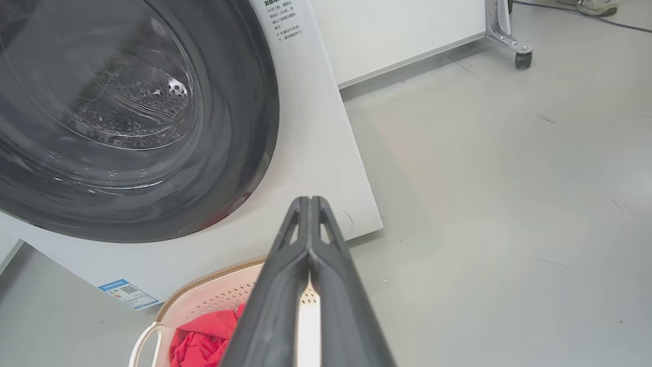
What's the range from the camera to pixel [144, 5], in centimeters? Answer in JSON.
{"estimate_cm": 36.0}

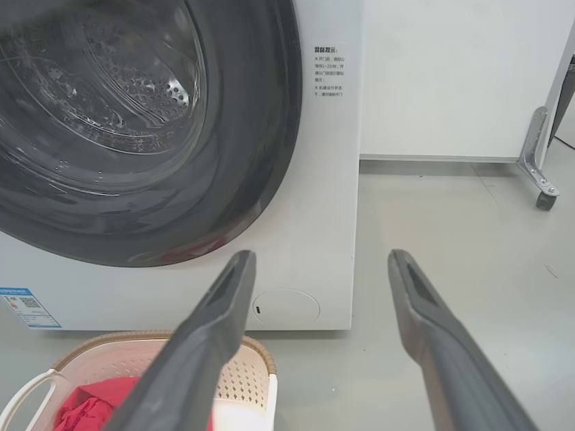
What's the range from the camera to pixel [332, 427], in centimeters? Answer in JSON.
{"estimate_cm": 46.0}

